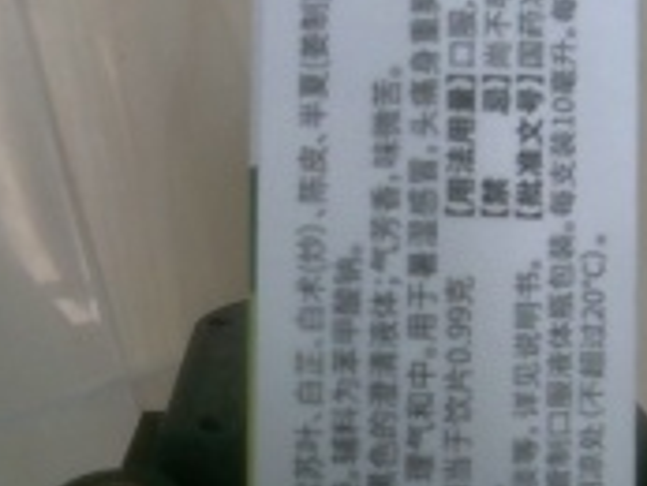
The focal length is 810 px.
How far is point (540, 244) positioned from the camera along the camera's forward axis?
6.7 centimetres

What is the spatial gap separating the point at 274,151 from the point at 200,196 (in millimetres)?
140

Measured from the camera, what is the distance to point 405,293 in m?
0.065

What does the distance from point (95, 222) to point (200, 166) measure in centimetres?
2.9

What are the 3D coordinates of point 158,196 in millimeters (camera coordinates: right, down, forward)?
(-41, -11, 202)

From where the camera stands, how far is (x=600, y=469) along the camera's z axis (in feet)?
0.218

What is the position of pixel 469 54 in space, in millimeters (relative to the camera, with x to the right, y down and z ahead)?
(12, -15, 67)

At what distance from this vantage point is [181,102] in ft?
0.666

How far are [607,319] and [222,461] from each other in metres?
0.039

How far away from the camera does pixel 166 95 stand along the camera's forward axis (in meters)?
0.203

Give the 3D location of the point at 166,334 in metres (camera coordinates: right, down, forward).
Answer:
(-0.039, 0.023, 0.200)

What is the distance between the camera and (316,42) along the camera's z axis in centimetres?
6.6

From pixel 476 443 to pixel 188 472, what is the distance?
30 millimetres

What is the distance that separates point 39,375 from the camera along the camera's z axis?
0.651 feet

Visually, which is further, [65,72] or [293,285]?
[65,72]

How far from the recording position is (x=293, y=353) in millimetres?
64

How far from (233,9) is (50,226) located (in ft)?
0.230

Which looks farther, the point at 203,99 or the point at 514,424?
the point at 203,99

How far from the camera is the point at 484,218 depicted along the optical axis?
67 mm
